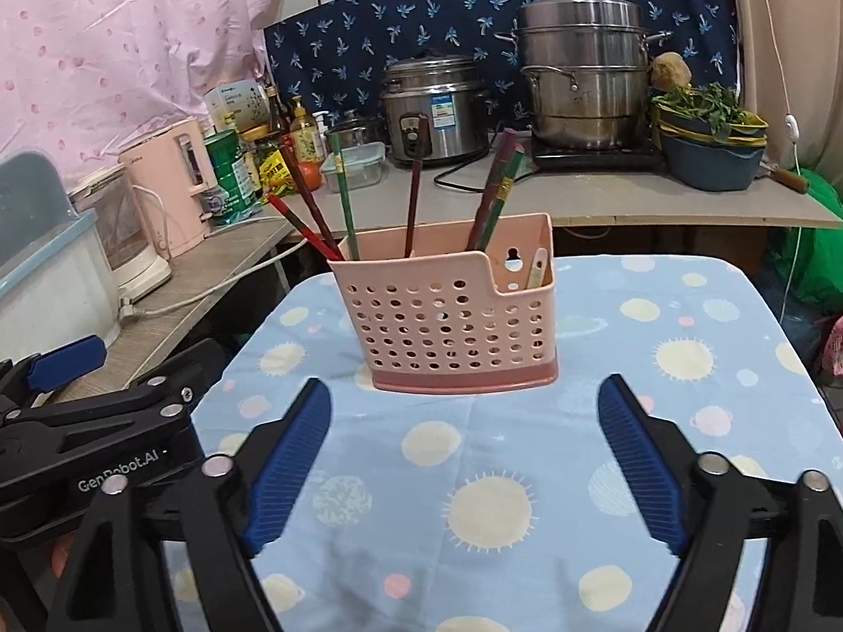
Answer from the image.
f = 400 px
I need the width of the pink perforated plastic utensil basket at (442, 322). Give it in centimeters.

about 18 cm

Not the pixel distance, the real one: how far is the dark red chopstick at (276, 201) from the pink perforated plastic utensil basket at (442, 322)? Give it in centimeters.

about 17 cm

